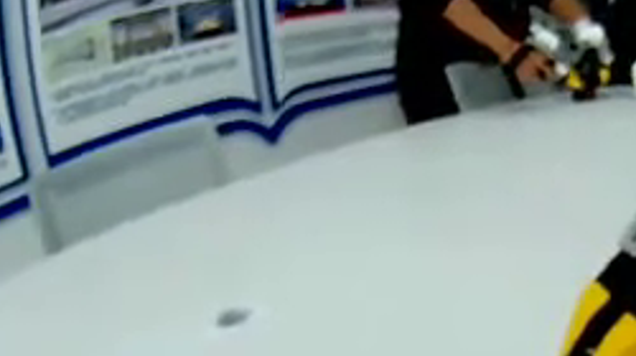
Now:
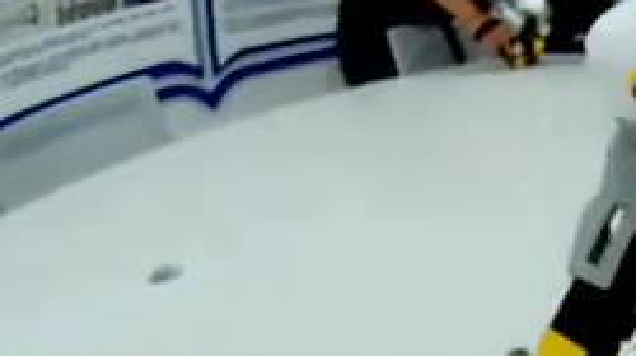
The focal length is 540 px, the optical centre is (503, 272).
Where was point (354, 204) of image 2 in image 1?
[421, 248]
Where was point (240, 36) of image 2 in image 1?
[298, 73]
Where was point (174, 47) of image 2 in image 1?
[232, 83]
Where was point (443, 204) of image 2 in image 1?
[510, 248]
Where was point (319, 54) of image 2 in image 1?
[378, 90]
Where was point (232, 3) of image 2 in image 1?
[289, 40]
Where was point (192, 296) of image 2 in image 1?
[257, 340]
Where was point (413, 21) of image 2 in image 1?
[470, 58]
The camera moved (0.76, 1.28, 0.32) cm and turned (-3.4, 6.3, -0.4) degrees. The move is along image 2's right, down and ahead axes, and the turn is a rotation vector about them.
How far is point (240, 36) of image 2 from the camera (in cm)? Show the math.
Match in image 1: (298, 73)
Lens distortion: too large to triangulate
Depth by eye ≈ 201.9 cm
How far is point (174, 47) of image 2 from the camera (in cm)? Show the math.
Match in image 1: (232, 83)
Lens distortion: too large to triangulate
Depth by eye ≈ 177.4 cm
